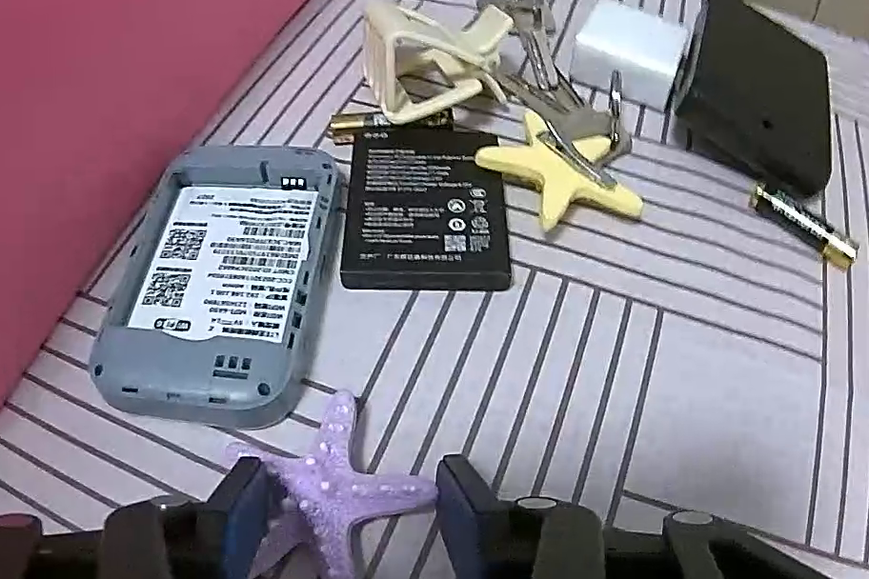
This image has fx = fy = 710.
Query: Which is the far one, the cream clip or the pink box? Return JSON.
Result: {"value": "cream clip"}
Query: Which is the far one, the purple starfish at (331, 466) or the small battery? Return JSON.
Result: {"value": "small battery"}
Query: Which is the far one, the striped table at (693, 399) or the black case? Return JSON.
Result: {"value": "black case"}
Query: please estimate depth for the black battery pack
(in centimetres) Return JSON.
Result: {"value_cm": 22.0}
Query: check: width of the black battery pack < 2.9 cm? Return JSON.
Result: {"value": false}
